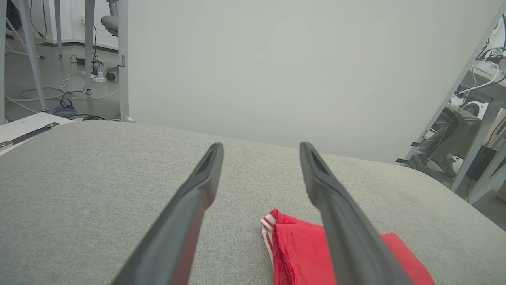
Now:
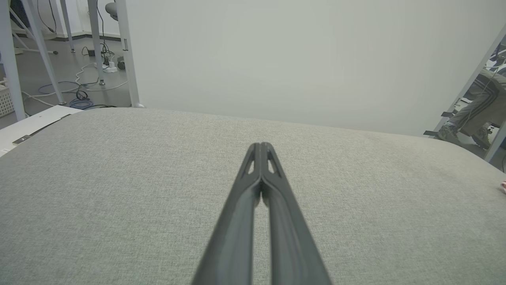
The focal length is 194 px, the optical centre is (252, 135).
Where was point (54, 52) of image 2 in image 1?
[41, 57]
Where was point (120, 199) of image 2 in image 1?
[114, 210]
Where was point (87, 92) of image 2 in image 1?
[72, 100]
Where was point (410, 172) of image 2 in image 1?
[379, 195]
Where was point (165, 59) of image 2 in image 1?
[160, 77]
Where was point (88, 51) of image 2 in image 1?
[77, 59]
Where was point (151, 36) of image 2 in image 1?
[149, 55]
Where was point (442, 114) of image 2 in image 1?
[412, 144]
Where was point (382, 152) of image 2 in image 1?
[355, 176]
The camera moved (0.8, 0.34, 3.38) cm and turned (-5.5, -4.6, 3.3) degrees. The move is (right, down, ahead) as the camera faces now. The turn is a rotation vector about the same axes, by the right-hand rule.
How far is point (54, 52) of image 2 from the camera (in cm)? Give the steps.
Match in image 1: (41, 57)
Lens distortion: too large to triangulate
Depth by eye ~ 186.1 cm
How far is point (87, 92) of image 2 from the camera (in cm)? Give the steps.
Match in image 1: (72, 100)
Lens distortion: too large to triangulate
Depth by eye ~ 127.5 cm
